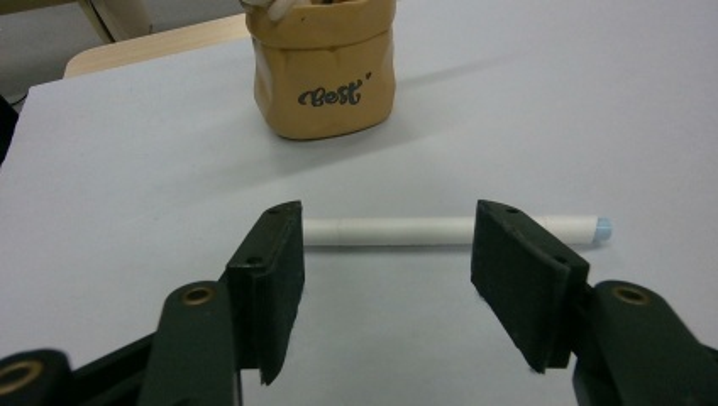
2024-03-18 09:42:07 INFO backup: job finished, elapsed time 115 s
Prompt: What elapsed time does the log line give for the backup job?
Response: 115 s

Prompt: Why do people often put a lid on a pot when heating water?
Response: A lid traps heat and steam, so the water boils faster.

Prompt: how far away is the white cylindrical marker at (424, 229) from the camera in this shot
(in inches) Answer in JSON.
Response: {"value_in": 6.3}

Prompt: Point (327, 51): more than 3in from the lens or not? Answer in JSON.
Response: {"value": true}

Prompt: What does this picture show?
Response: A black robotic gripper is open over a white table, with a white pen-like stick and a tan container in front of it.

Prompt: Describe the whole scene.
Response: Two black gripper fingers reach in from the bottom of the view over a white tabletop. A white stick with a pale blue end lies across the table, and a tan, bag-shaped container with dark lettering stands farther back. Part of a light wooden surface can be seen beyond the table's edge.

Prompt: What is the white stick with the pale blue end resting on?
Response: It is resting on the white tabletop.

